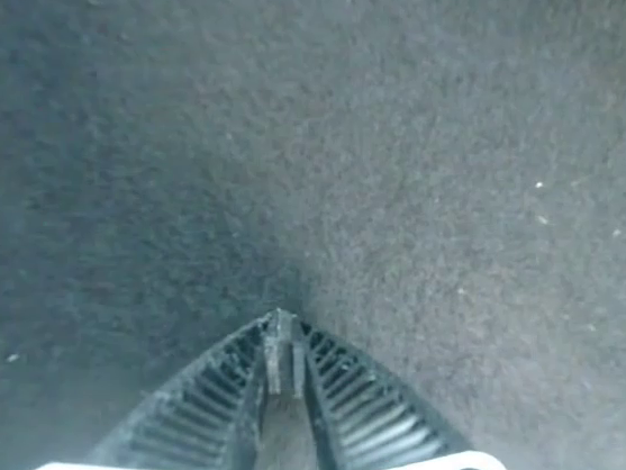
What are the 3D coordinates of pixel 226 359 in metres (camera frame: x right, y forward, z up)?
(-0.018, 0.108, -0.026)

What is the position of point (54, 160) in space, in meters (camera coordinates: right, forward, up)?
(-0.065, 0.132, 0.019)

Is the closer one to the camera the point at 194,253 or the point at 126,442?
the point at 126,442

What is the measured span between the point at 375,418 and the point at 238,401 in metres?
0.026

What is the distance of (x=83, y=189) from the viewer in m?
0.134

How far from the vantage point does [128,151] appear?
0.134 metres

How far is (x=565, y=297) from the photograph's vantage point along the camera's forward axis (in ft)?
0.465

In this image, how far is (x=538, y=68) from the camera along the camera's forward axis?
0.455ft

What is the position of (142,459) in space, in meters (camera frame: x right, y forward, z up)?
(-0.028, 0.083, -0.036)

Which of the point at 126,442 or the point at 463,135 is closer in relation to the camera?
the point at 126,442

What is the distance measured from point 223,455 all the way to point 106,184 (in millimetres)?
80

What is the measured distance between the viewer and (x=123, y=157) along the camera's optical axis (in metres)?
0.134

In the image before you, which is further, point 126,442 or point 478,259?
point 478,259

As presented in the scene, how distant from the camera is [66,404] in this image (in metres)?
0.132

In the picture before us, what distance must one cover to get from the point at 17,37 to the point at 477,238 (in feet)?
0.423

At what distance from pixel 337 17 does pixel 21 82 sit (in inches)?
3.19

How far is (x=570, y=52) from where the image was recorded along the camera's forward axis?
0.456ft

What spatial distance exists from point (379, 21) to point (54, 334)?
118 mm

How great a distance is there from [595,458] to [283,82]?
0.139m

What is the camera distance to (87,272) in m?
0.135

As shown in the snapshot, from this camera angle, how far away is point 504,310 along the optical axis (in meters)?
0.141
